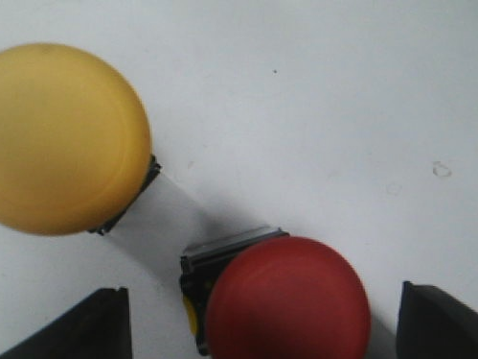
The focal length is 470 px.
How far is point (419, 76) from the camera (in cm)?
19.7
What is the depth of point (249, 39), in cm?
18.0
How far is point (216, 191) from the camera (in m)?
0.176
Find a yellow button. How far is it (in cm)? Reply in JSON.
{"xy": [55, 141], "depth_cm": 9.3}
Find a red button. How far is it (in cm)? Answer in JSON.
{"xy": [288, 321], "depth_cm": 10.4}
